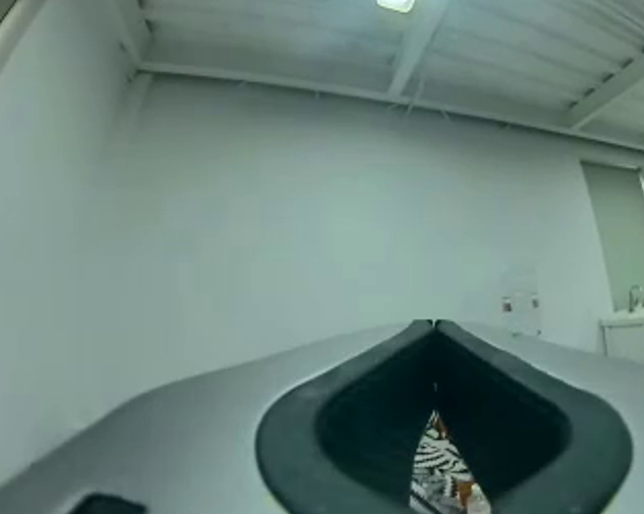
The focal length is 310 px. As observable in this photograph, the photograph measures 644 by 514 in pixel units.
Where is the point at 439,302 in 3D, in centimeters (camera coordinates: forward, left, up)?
(206.6, -78.0, -33.7)

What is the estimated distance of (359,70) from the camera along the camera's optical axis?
2.068 metres

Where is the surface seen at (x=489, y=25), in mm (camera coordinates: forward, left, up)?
(1431, -1021, 1502)

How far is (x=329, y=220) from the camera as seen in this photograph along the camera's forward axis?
2.107 metres

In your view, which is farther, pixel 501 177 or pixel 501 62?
pixel 501 177

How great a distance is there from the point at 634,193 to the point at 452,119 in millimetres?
2683

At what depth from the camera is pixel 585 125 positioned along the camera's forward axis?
2.180 m

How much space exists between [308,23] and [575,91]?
2.412 meters

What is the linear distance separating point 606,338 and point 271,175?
3055 millimetres

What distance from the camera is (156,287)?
1.989 metres

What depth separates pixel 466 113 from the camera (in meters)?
2.144

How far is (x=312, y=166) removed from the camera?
2151 millimetres

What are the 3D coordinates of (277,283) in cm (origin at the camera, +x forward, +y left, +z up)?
(203.6, 27.0, -16.5)

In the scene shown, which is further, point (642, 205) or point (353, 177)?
point (642, 205)

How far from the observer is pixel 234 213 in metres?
2.077

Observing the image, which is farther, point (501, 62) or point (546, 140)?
point (546, 140)

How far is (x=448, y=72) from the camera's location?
1.967 metres

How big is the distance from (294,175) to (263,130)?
417mm

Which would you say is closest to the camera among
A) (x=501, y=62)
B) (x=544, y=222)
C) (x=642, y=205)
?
(x=501, y=62)

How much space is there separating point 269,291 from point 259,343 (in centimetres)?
30.9

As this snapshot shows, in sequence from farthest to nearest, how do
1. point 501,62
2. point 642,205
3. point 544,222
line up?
point 642,205 → point 544,222 → point 501,62

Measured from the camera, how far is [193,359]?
1949 mm

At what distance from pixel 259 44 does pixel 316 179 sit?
1.082 metres
